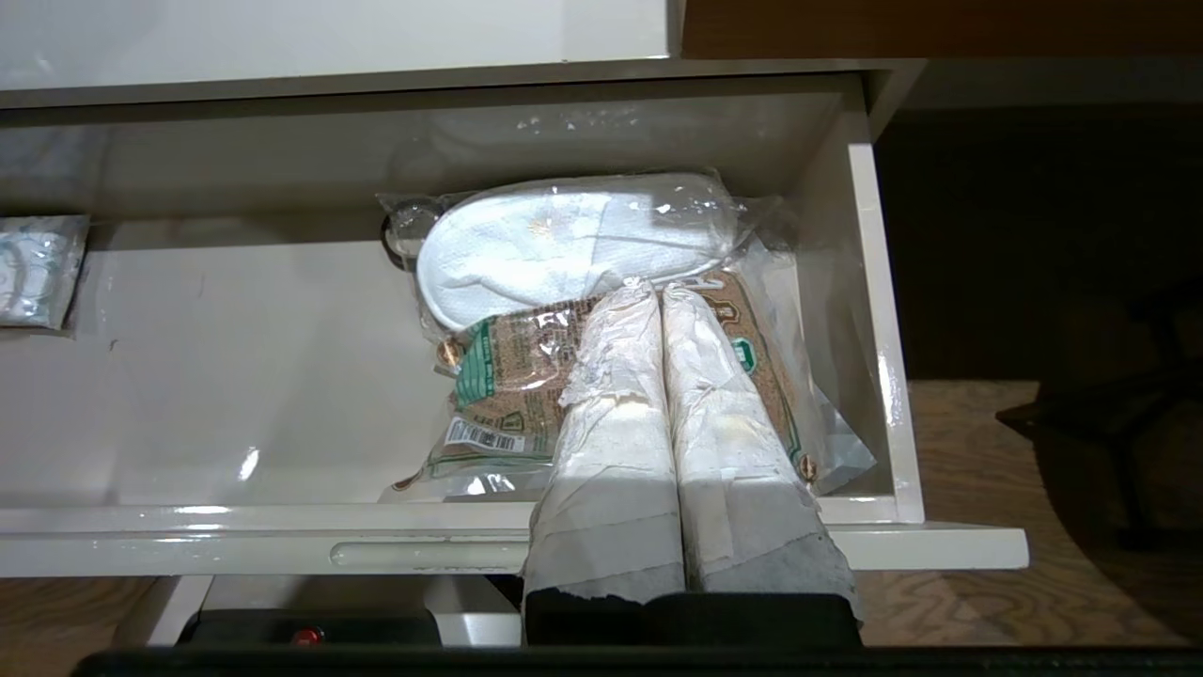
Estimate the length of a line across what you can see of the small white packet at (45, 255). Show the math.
Physical span ≈ 10.5 cm
Opposite edges: (45, 216), (45, 328)
Apparent span = 328 - 216 = 112 px
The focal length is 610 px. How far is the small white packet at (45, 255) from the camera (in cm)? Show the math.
Depth = focal length × physical span / apparent span = 610 × 10.5 / 112 = 57.2 cm
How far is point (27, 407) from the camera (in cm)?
53.9
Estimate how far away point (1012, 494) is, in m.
0.850
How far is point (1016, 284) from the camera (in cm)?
91.6
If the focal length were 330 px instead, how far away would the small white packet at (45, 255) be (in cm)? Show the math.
Depth = focal length × physical span / apparent span = 330 × 10.5 / 112 = 30.9 cm
